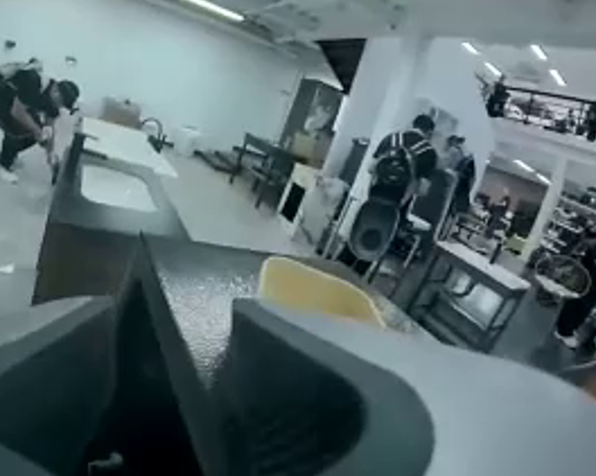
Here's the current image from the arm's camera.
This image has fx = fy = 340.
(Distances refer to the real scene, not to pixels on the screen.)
A straight line from the spot at (330, 186) to the spot at (21, 253) would be 3.16 meters long.
The spot at (111, 215) appears at a camera distance of 1.03 meters.
In this image, the depth of the spot at (355, 143) is roughly 4.43 meters.
